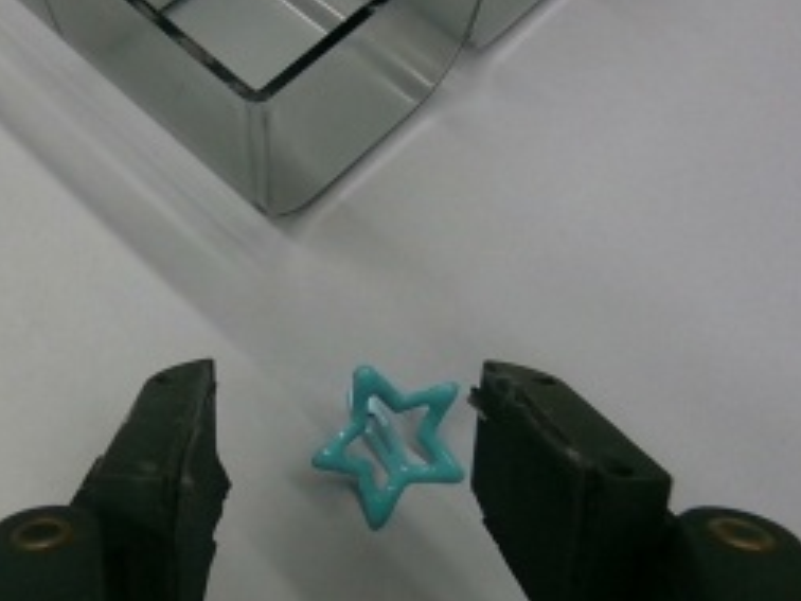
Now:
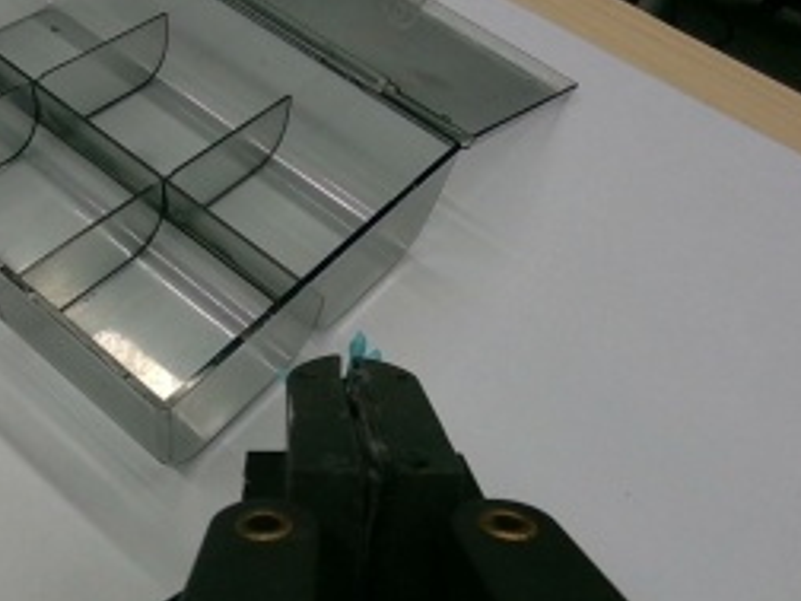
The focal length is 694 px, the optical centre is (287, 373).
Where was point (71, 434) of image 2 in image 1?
[148, 182]
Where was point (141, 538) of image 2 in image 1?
[233, 308]
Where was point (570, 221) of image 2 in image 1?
out of view
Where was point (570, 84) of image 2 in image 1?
out of view
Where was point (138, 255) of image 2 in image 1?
out of view
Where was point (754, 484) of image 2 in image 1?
out of view
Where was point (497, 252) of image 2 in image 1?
out of view
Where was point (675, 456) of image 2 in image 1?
out of view
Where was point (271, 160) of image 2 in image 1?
out of view
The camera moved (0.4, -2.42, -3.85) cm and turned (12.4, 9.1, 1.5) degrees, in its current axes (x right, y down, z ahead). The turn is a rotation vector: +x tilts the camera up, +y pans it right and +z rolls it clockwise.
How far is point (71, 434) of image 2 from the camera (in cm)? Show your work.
In image 1: (148, 182)
Lens distortion: small
Without the rotation = (148, 182) rotated by (-12.4, -9.1, -1.5) degrees = (32, 337)
Shift in y = 337 - 434 = -97 px
Pixels from centre = 337 - 373 = -36 px
Depth = (focal length * move down - pixels from centre * move ahead) / shift = (694 * (-2.42) - (-36) * (-3.85)) / (-97) = (-1679.48 - 138.6) / (-97) = -1818.08 / (-97) = 18.7 cm
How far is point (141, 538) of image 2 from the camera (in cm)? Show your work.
In image 1: (233, 308)
Lens distortion: small
Without the rotation = (233, 308) rotated by (-12.4, -9.1, -1.5) degrees = (119, 462)
Shift in y = 462 - 538 = -76 px
Pixels from centre = 462 - 373 = 89 px
Depth = (focal length * move down - pixels from centre * move ahead) / shift = (694 * (-2.42) - 89 * (-3.85)) / (-76) = (-1679.48 - (-342.65)) / (-76) = -1336.83 / (-76) = 17.6 cm
